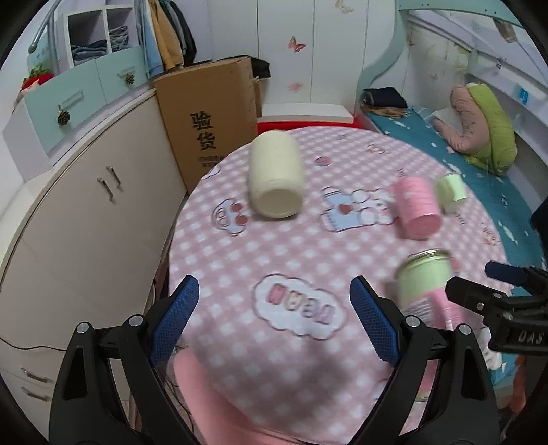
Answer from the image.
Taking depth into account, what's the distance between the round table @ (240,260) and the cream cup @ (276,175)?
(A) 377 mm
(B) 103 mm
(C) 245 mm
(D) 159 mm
B
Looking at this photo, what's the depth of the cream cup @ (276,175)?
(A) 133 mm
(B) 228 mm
B
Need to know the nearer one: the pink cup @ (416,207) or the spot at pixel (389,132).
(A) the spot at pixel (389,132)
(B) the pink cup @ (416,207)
B
